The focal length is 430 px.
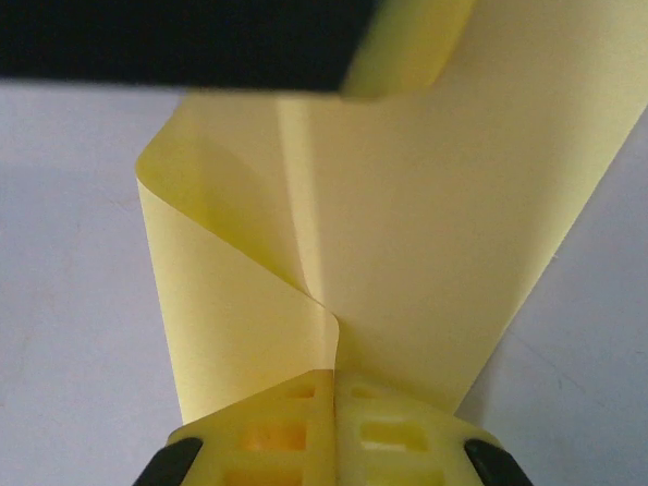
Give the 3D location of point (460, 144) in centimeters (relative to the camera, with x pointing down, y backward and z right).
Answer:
(-1.9, -8.3, 2.7)

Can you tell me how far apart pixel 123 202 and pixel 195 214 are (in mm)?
35

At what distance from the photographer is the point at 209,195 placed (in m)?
0.115

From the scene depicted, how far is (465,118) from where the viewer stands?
3.25 inches

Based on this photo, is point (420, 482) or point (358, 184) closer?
point (420, 482)

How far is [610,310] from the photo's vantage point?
7.1 cm

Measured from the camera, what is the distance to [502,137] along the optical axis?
0.079 meters

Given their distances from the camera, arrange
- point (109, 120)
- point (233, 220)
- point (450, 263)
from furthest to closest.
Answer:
point (109, 120), point (233, 220), point (450, 263)

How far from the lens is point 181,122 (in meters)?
0.121

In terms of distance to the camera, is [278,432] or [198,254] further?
[198,254]

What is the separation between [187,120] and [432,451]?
102mm

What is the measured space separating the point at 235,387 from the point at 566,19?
10.7cm

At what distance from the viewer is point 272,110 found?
10.5cm

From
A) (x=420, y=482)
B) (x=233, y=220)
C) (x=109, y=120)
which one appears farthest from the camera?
(x=109, y=120)

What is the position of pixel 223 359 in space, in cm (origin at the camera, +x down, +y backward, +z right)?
(3.0, -11.3, -2.6)

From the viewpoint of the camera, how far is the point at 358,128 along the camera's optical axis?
94mm

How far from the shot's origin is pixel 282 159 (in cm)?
10.3

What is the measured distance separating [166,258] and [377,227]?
67mm

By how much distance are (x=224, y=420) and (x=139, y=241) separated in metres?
0.081

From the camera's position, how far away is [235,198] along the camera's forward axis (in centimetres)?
11.0

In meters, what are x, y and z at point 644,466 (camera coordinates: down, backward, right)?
(0.036, -0.069, 0.052)

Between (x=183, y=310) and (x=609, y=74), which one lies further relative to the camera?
(x=183, y=310)
